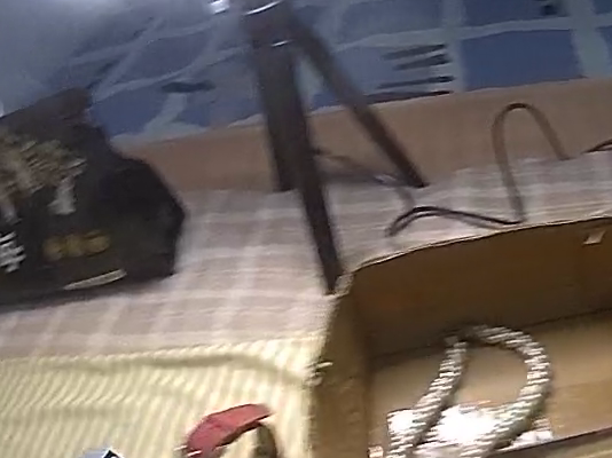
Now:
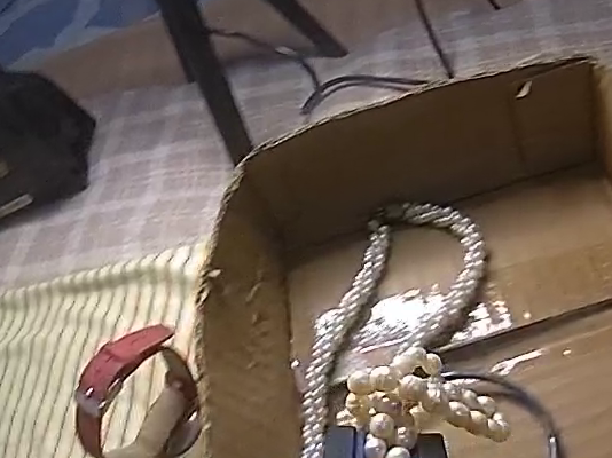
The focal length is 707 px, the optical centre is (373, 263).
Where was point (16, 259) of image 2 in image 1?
[103, 328]
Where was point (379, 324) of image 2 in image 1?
[451, 424]
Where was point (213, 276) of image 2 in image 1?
[324, 367]
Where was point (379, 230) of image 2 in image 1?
[457, 345]
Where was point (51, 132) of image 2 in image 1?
[150, 216]
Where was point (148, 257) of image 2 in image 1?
[238, 344]
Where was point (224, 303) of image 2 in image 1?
[328, 392]
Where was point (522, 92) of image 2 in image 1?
[589, 240]
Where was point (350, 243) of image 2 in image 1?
[427, 354]
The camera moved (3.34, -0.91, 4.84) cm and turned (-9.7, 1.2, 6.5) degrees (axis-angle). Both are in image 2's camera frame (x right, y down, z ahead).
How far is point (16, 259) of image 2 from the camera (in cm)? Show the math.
Match in image 1: (103, 328)
Lens distortion: too large to triangulate
Depth by eye ≈ 40.6 cm
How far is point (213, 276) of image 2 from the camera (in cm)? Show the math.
Match in image 1: (324, 367)
Lens distortion: small
Without the rotation = (324, 367) rotated by (9.7, -1.2, -6.5) degrees = (315, 253)
Shift in x = 315 - 213 = 102 px
Pixels from centre = 315 - 373 = -58 px
Depth = (focal length × move right - pixels from centre × move ahead) / shift = (707 × 3.34 - (-58) × 4.84) / 102 = (2361.38 - (-280.72)) / 102 = 2642.1 / 102 = 25.9 cm
